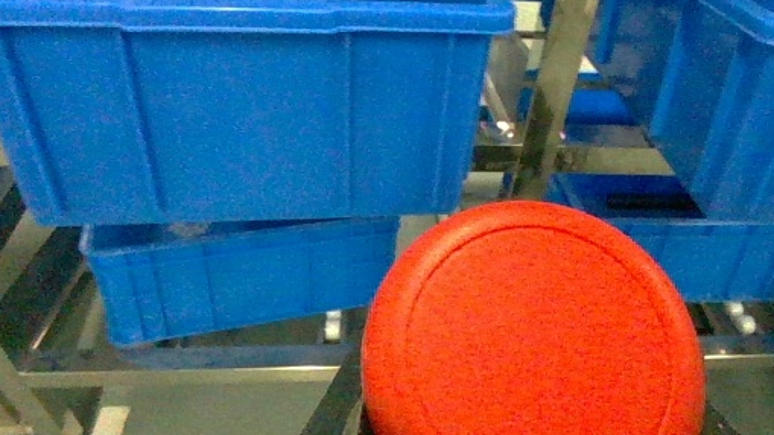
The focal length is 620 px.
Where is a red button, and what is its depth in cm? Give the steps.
Location: (534, 368)
Endpoints: (361, 368), (703, 368)
Apparent size = 703 - 361 = 342 px
Actual size ≈ 3.8 cm
Distance = focal length × actual size / apparent size = 620 × 3.8 / 342 = 6.9 cm
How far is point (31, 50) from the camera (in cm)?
35.8
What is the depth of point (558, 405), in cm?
6.5
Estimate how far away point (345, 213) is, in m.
0.464
